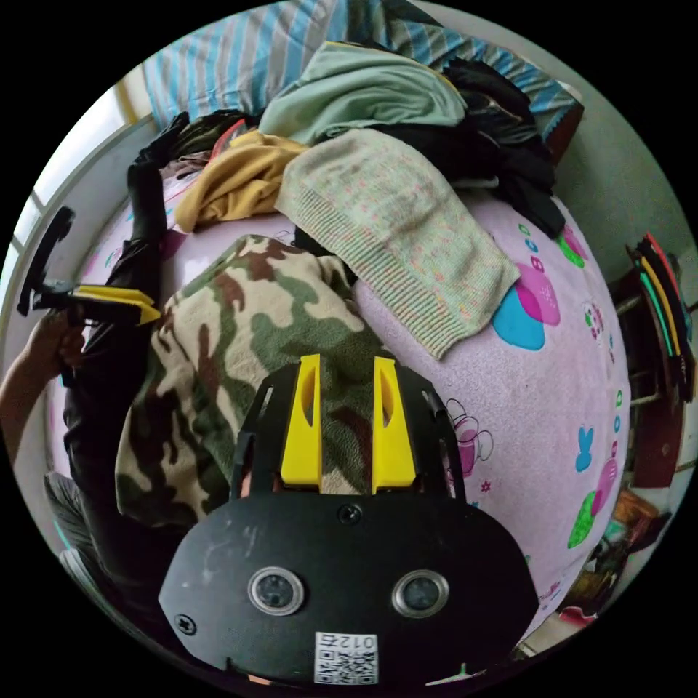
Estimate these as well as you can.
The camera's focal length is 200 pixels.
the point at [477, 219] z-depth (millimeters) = 427
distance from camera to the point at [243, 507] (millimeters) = 43
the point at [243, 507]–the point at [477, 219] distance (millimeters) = 686
